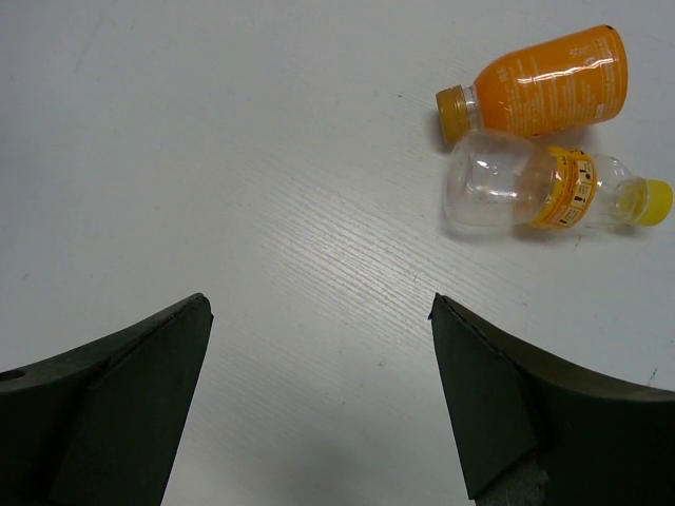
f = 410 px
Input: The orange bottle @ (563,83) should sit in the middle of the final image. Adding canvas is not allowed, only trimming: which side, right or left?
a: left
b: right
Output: a: left
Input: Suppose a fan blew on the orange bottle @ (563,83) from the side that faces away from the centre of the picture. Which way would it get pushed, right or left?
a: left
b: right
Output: a: left
